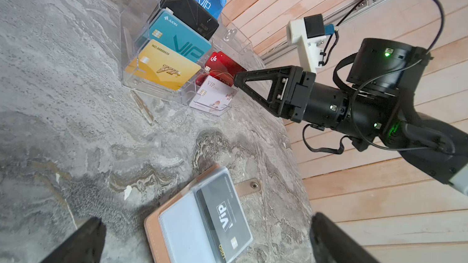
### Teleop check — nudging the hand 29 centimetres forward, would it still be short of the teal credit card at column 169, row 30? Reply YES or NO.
NO

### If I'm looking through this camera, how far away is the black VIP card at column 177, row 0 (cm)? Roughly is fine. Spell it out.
twenty-three centimetres

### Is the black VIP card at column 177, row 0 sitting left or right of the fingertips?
left

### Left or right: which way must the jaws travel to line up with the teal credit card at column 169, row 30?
left

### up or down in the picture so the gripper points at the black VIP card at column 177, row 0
up

